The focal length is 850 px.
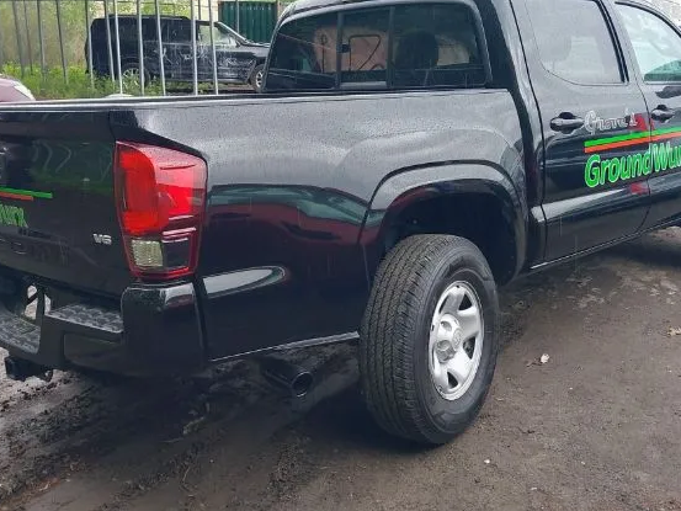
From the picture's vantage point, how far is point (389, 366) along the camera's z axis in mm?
3107

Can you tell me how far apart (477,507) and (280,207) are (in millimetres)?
1263

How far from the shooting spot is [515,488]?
3123mm

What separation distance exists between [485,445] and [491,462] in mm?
152

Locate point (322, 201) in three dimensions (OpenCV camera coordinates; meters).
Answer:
(-0.06, -0.19, 2.91)

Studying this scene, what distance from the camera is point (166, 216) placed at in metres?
2.57

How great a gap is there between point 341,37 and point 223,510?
2.59 metres

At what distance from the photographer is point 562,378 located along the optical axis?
413 centimetres

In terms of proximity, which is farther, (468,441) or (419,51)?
(419,51)

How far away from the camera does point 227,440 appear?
3.52m

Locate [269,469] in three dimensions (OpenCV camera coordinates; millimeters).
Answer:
(-271, 818, 3285)

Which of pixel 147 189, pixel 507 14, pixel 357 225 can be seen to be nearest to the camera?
pixel 147 189

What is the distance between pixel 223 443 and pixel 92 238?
3.66 feet

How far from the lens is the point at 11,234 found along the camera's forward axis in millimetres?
3168

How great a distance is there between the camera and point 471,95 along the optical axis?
3.51 meters

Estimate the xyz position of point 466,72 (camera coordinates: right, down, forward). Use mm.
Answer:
(590, -861, 3946)

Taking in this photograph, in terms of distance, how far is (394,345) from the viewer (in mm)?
3097

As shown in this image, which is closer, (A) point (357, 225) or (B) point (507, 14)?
(A) point (357, 225)

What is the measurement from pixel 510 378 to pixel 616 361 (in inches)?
24.4

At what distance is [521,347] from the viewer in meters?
4.55

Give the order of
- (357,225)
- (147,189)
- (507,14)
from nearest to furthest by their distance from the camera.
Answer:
(147,189) < (357,225) < (507,14)

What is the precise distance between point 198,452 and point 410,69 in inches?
82.9
